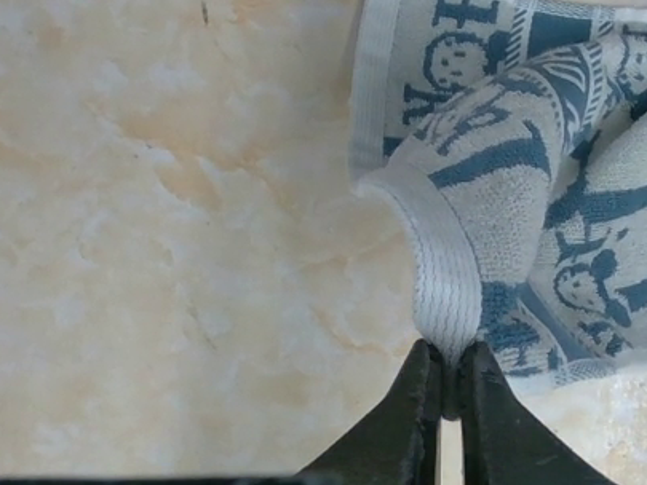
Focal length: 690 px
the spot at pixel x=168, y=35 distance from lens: 28 cm
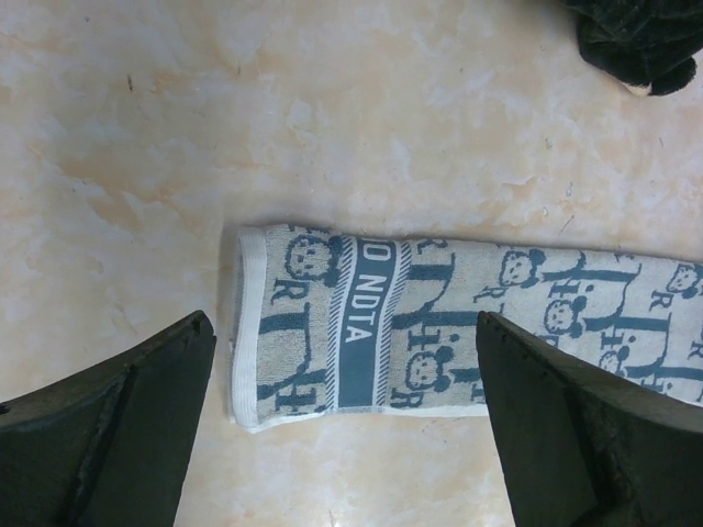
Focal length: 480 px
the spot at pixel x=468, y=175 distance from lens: 31 cm
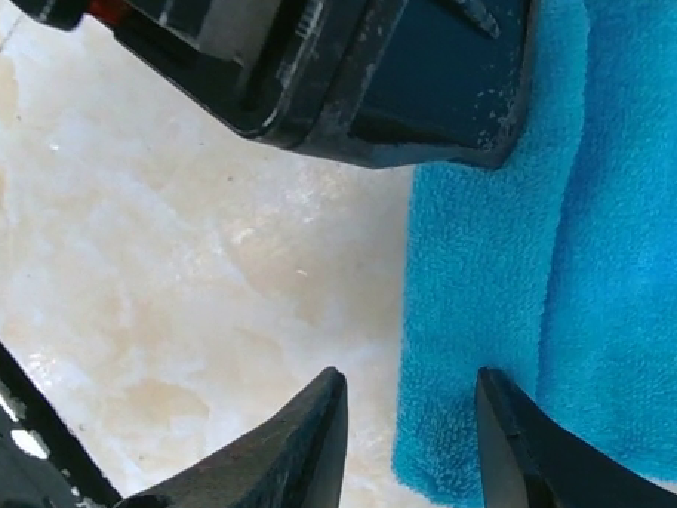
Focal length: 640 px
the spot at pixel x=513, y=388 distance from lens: 12 cm
